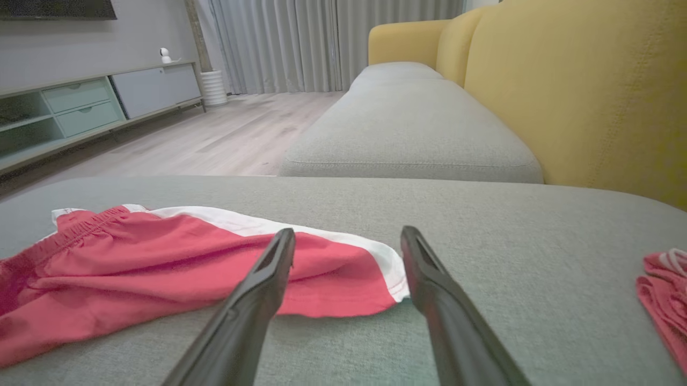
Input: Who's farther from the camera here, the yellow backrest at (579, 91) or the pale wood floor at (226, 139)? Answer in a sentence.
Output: Ranking the yellow backrest at (579, 91) and the pale wood floor at (226, 139) by depth, the farther comes out as the pale wood floor.
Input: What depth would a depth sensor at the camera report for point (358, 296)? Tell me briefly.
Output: In camera coordinates, point (358, 296) has a depth of 186 millimeters.
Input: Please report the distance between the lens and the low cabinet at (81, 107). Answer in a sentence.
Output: The distance from the camera to the low cabinet at (81, 107) comes out to 1659 millimeters.
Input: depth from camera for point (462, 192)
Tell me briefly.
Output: The range from the camera to point (462, 192) is 333 millimeters.
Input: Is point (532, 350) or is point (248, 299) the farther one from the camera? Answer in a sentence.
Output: In terms of distance to the camera, between point (532, 350) and point (248, 299) the larger belongs to point (532, 350).
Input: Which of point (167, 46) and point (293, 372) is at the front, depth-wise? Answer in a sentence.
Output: Comparing point (167, 46) and point (293, 372), the smaller distance from the camera belongs to point (293, 372).
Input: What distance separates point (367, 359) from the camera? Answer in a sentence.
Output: Relative to the camera, point (367, 359) sits at a depth of 156 millimeters.
